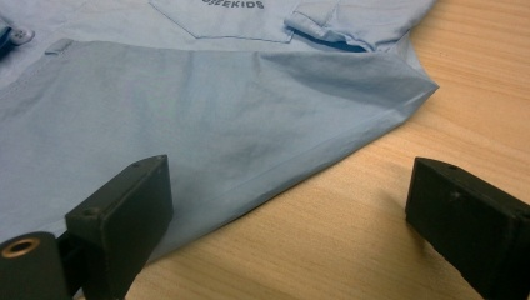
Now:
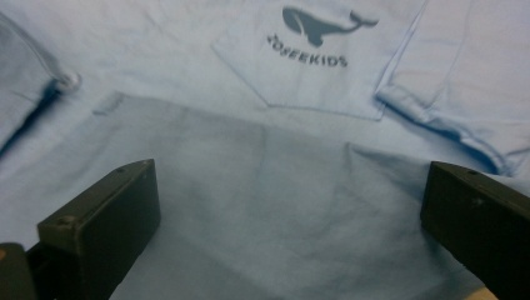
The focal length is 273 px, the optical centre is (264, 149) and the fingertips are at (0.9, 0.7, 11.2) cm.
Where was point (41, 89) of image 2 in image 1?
out of view
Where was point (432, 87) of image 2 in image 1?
[325, 10]
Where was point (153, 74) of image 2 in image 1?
[99, 26]
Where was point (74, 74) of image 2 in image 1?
[28, 30]
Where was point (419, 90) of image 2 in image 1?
[315, 13]
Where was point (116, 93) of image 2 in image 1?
[66, 39]
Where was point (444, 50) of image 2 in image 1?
out of view
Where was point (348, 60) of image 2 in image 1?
[264, 4]
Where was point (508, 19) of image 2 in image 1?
out of view
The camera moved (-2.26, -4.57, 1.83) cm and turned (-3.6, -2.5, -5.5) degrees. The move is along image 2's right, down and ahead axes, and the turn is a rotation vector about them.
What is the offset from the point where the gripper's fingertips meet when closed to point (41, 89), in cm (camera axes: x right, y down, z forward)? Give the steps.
Match in image 1: out of view, so can't triangulate
Estimated depth ≈ 10.4 cm
Right of the camera = (x - centre x) · depth / focal length = (41 - 264) · 10.4 / 273 = -8.5 cm
Down from the camera = (y - centre y) · depth / focal length = (89 - 149) · 10.4 / 273 = -2.3 cm
From the fingertips = (right, down, depth) - fingertips = (-8.5, -2.3, 10.4) - (0.9, 0.7, 11.2) = (-9.4, -3.0, -0.8) cm
Between the fingers? no
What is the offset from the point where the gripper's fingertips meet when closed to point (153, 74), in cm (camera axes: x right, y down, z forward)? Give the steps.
Match in image 1: (99, 26)
Lens distortion: small
Corrected for the turn = (99, 26) rotated by (3.6, 2.5, 5.5) degrees = (123, -7)
Shift in y = -7 - 74 = -81 px
Pixels from centre = -7 - 149 = -156 px
Depth = (focal length · move down - pixels from centre · move ahead) / shift = (273 · (-4.57) - (-156) · 1.83) / (-81) = (-1247.61 - (-285.48)) / (-81) = -962.13 / (-81) = 11.9 cm
Right of the camera = (x - centre x) · depth / focal length = (153 - 264) · 11.9 / 273 = -4.8 cm
Down from the camera = (y - centre y) · depth / focal length = (74 - 149) · 11.9 / 273 = -3.3 cm
From the fingertips = (right, down, depth) - fingertips = (-4.8, -3.3, 11.9) - (0.9, 0.7, 11.2) = (-5.7, -4.0, 0.7) cm
Between the fingers? no
